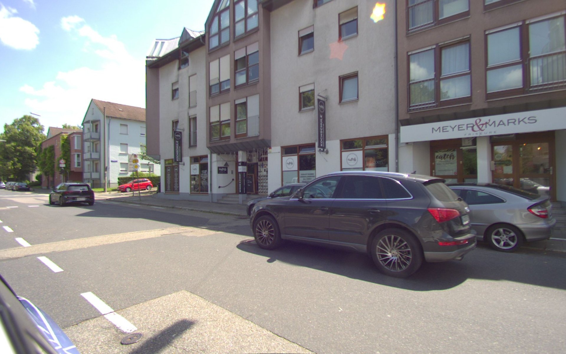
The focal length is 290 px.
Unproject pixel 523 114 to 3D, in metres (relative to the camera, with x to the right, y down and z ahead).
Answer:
(7.26, -1.77, 8.73)

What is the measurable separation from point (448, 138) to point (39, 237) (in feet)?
43.1

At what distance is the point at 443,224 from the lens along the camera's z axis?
405cm

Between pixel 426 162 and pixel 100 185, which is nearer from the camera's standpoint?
pixel 426 162

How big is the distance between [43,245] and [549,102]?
46.5 ft

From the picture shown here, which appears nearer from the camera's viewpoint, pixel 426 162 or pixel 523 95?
pixel 523 95

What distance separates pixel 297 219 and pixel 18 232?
378 inches

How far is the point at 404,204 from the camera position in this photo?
455cm

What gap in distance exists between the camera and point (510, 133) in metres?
8.92

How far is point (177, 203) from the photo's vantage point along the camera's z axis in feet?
71.8

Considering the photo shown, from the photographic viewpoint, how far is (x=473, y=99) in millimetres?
9556

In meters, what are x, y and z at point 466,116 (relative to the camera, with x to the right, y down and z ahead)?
(6.25, -1.91, 9.76)

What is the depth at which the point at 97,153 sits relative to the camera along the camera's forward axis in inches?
1696

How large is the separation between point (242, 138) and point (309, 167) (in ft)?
24.6

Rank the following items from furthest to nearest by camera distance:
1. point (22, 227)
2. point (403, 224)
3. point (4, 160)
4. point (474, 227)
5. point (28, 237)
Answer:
point (4, 160) → point (22, 227) → point (28, 237) → point (403, 224) → point (474, 227)

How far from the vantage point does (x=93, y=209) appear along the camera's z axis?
18.4m

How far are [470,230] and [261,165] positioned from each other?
14.9 metres

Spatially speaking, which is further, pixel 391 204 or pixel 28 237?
pixel 28 237

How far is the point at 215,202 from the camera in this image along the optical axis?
62.3 feet

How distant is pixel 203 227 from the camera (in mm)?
10788

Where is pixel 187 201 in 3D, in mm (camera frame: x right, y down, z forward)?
(-6500, 1771, 21032)

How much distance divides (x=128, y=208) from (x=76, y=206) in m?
3.23

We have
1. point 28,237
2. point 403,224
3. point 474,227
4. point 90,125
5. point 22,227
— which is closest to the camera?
point 474,227
